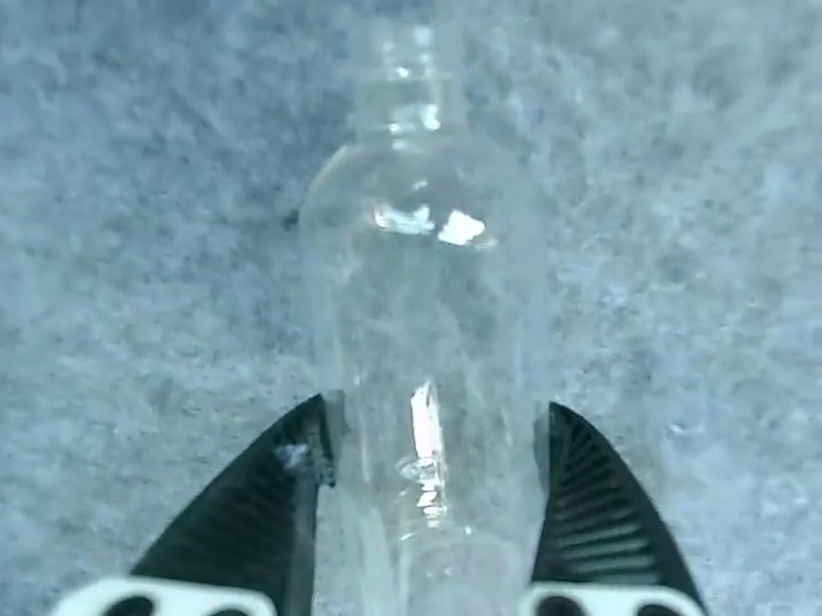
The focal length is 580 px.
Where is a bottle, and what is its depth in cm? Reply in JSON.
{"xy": [420, 217], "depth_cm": 11.0}
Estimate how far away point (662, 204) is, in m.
0.114
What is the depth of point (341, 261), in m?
0.115
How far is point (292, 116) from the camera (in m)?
0.109
